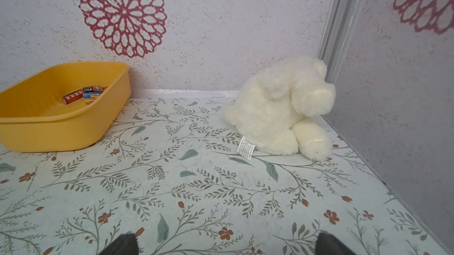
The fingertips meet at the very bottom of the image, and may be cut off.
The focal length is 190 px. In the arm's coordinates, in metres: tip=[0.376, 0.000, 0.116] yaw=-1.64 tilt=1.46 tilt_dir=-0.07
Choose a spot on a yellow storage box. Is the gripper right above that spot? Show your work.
Yellow storage box: at (49, 120)
Where the gripper would land: below the image
Offset right in the image ≈ -0.246 m
Offset up in the image ≈ 0.178 m
Image right, in the arm's axes = (cos(yaw), sin(yaw)) = (cos(-1.64), sin(-1.64)) = (-0.069, -0.998)
Image up, in the arm's axes = (-sin(yaw), cos(yaw)) = (0.998, -0.069)
Move = offset right × image right + offset up × image up = -0.246 × (-0.069, -0.998) + 0.178 × (0.998, -0.069) = (0.195, 0.233) m
New position = tip + move = (0.376, 0.000) + (0.195, 0.233) = (0.571, 0.233) m
Length of the move = √(0.195² + 0.233²) = 0.304 m
Lined up (within 0.02 m)? 0.304 ≥ 0.02, so no
